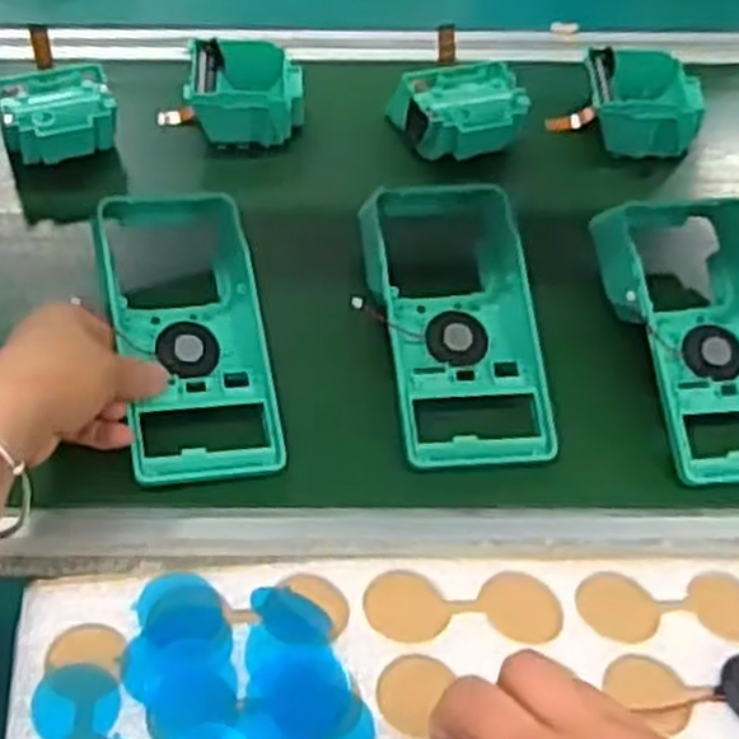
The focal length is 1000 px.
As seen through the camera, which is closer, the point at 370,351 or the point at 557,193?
the point at 370,351

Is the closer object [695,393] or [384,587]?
[384,587]

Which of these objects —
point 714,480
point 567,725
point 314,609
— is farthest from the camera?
point 714,480

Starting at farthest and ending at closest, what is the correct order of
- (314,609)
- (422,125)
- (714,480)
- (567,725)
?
1. (422,125)
2. (714,480)
3. (314,609)
4. (567,725)

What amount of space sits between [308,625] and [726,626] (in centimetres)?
17.5

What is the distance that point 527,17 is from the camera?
1.00 m

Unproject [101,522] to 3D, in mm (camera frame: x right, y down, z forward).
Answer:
(-136, 77, 490)

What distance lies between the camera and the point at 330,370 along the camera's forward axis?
0.59 m

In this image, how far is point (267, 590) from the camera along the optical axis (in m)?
0.41

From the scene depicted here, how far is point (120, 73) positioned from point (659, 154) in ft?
1.24

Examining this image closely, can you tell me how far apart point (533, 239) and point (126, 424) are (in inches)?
12.84

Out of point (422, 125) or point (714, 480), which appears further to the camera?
point (422, 125)

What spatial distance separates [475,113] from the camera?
70.2cm

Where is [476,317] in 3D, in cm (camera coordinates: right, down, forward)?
(6.0, -2.9, 59.6)

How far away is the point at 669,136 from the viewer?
2.412ft

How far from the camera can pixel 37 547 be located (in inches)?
18.71

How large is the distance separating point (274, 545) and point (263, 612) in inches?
3.77

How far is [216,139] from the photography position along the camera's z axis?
2.295 feet

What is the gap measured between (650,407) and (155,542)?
11.15 inches

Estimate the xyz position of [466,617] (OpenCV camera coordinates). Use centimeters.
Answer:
(3.9, 10.2, 41.3)

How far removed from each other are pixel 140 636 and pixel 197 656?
0.03m

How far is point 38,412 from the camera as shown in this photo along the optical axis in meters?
0.42

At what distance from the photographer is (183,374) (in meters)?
0.54
